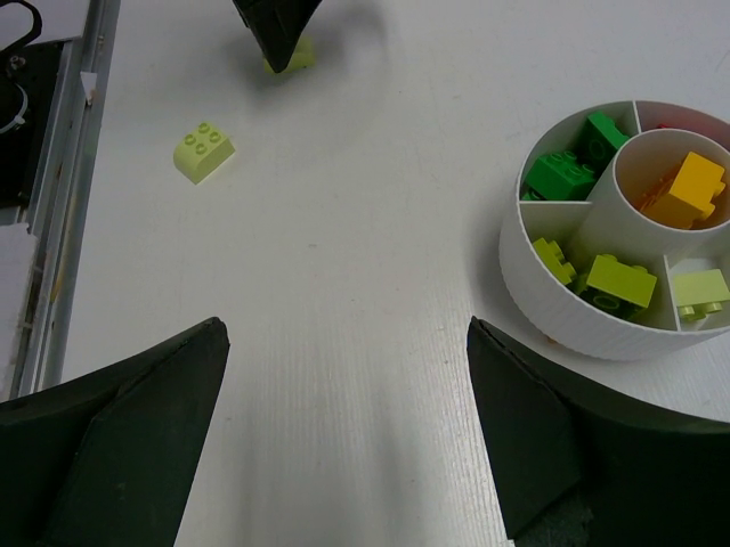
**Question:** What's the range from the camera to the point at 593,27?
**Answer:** Around 42.0 cm.

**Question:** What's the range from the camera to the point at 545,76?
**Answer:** Around 40.4 cm.

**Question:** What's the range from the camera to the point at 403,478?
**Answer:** Around 29.1 cm.

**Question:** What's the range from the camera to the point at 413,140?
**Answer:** Around 39.1 cm.

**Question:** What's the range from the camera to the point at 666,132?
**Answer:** Around 23.3 cm.

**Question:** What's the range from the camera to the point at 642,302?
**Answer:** Around 22.7 cm.

